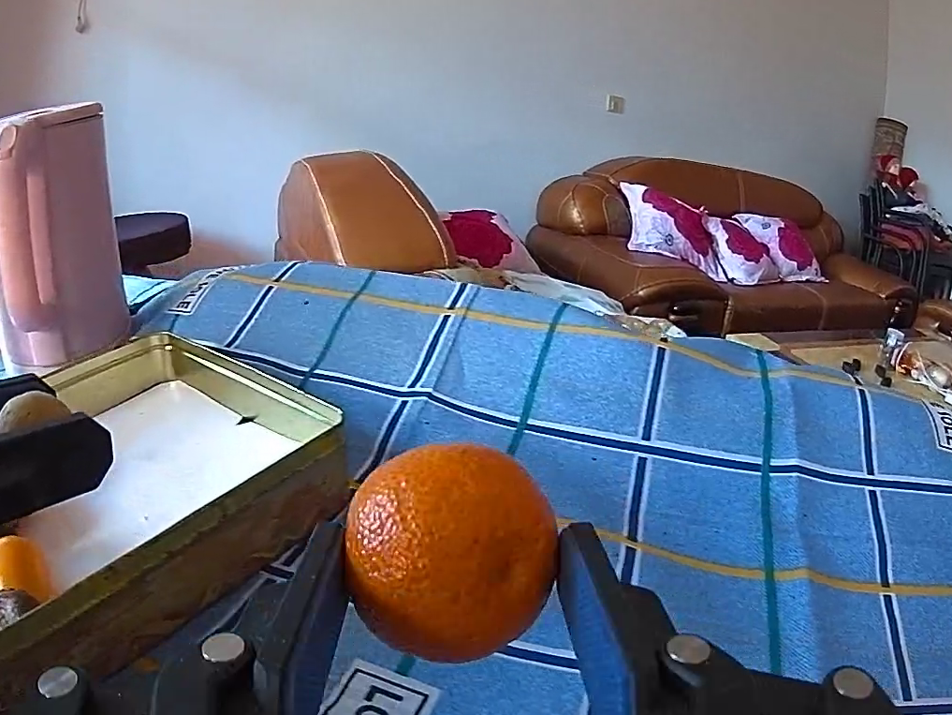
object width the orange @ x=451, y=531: 1.7 in
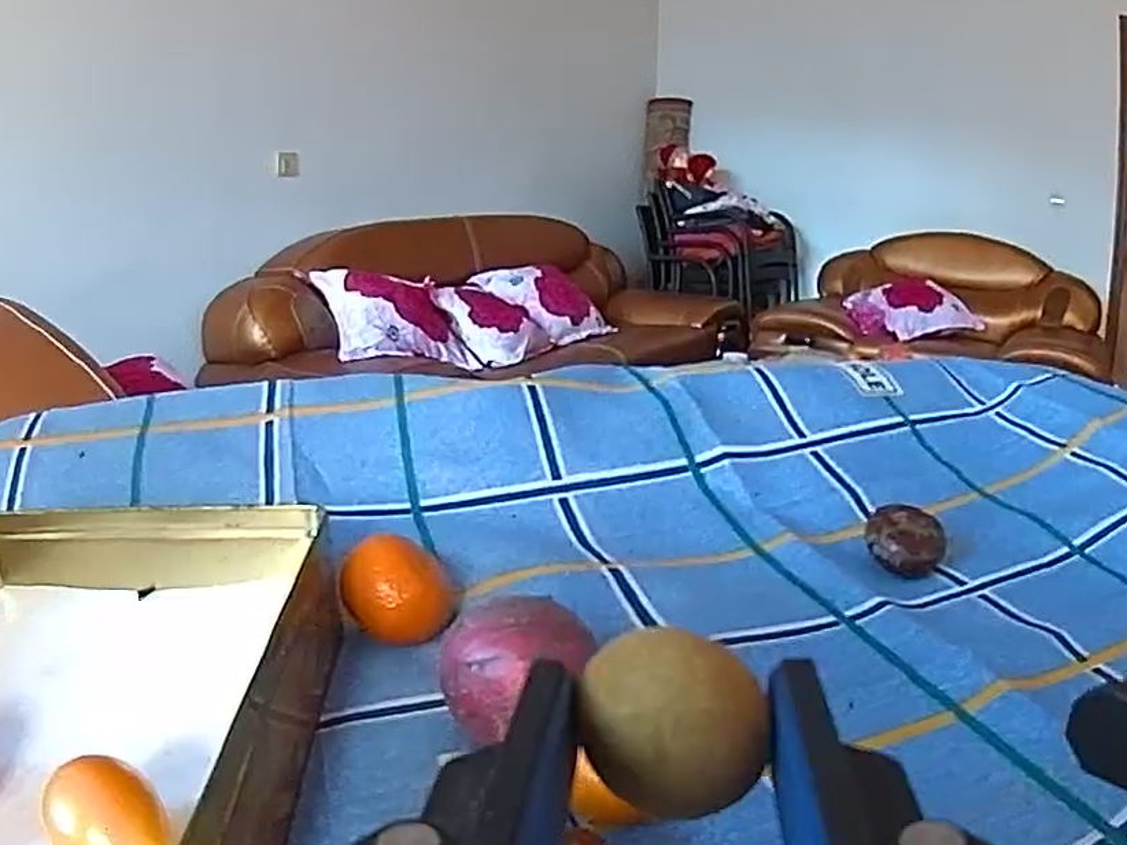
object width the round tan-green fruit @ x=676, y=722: 1.0 in
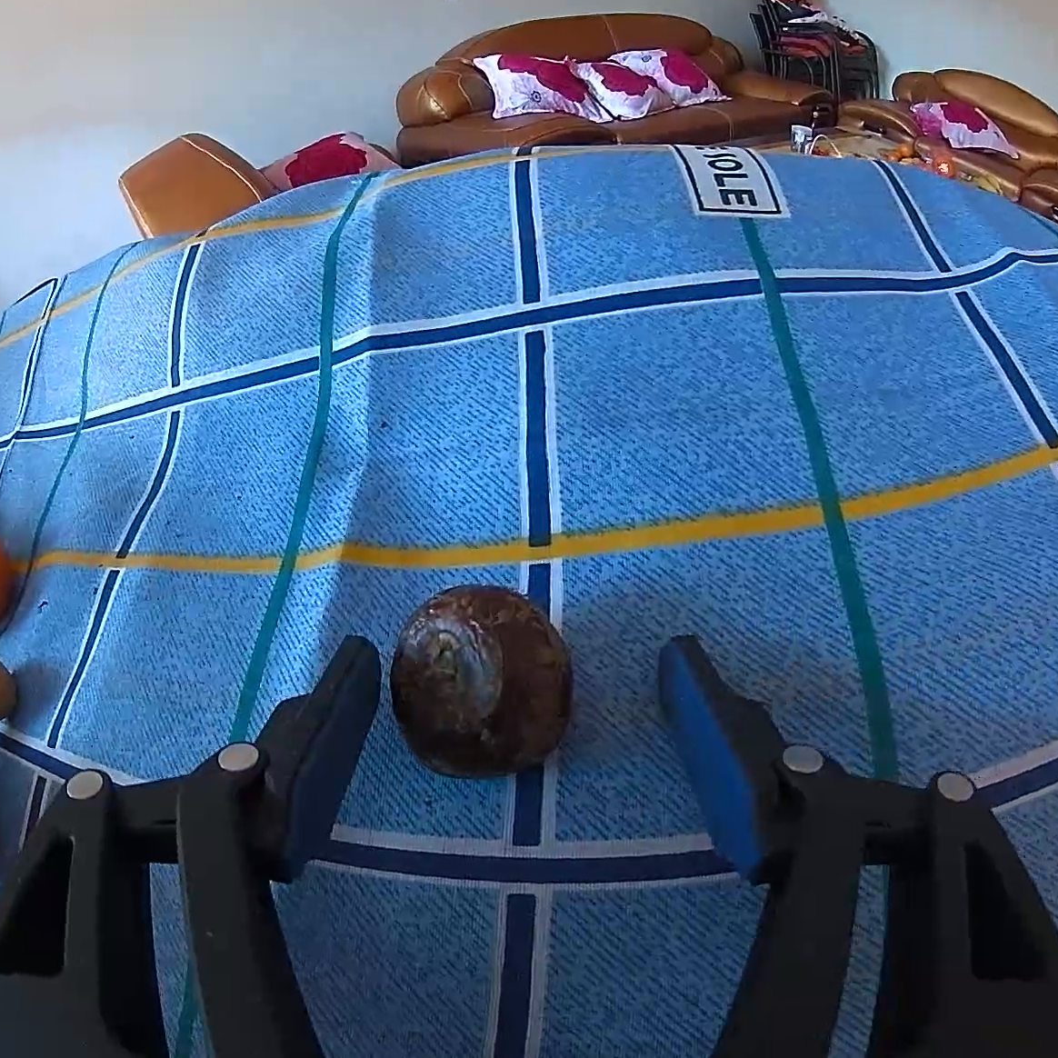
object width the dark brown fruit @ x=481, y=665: 1.5 in
